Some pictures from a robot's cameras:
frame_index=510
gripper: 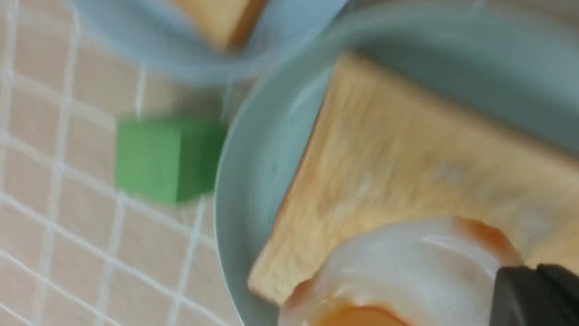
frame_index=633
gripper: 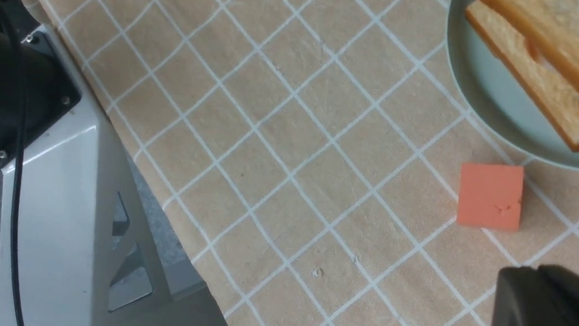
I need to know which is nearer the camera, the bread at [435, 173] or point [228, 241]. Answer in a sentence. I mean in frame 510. The bread at [435, 173] is in front.
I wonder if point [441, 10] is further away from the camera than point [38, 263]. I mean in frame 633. no
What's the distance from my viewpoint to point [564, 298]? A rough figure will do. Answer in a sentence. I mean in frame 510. Its depth is about 8 cm.
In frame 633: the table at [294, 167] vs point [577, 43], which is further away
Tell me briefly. Looks like the table at [294, 167].
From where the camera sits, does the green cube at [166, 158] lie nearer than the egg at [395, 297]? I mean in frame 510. no
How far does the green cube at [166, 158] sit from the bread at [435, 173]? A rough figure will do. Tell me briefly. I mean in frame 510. Straight line: 12 cm.
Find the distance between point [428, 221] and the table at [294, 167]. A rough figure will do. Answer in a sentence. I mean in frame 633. That's roughly 10 cm.
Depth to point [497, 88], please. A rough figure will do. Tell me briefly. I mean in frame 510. Looks like 19 cm.
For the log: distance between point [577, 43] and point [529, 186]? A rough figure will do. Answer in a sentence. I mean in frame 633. That's roughly 9 cm.
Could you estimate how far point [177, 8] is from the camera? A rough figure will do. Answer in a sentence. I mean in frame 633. It's about 44 cm away.
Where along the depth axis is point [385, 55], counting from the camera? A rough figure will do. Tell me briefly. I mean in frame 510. About 21 cm.
